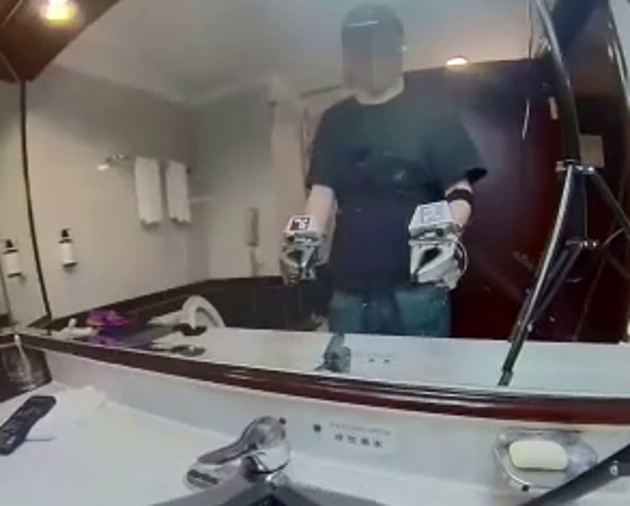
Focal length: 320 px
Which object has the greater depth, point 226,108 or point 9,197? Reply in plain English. Point 226,108, it's more distant.
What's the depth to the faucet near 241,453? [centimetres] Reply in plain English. It's about 28 cm away.
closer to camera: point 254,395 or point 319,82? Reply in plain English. Point 254,395 is closer to the camera.
